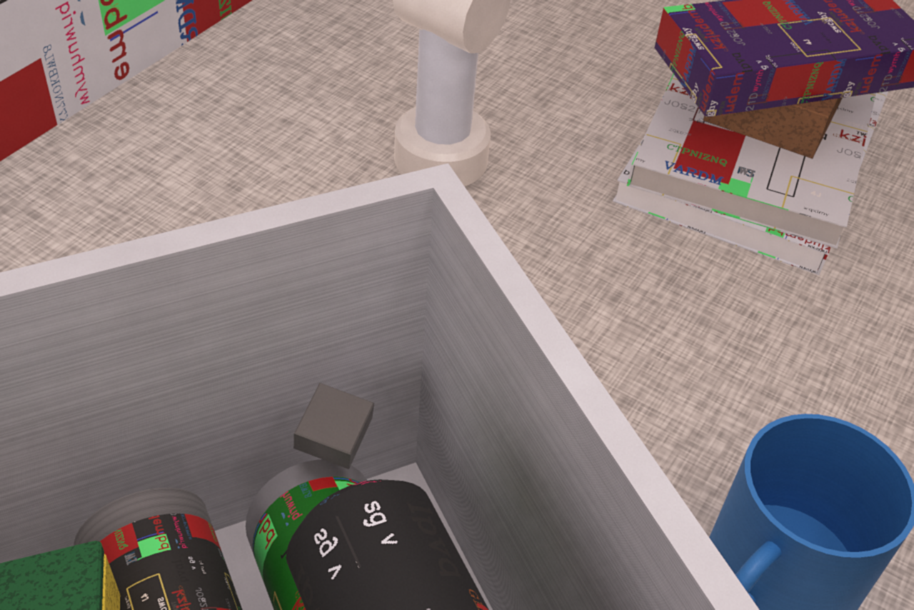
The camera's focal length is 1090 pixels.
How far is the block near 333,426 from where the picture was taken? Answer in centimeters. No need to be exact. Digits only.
53
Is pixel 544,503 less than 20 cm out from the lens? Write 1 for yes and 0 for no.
0
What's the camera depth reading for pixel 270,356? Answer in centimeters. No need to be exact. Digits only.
54
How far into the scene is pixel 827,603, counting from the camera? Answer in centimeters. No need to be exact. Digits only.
57
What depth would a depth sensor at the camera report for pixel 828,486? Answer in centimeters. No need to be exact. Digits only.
63
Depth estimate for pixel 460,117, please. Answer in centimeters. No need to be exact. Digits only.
81
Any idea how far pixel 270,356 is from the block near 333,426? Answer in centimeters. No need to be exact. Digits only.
5
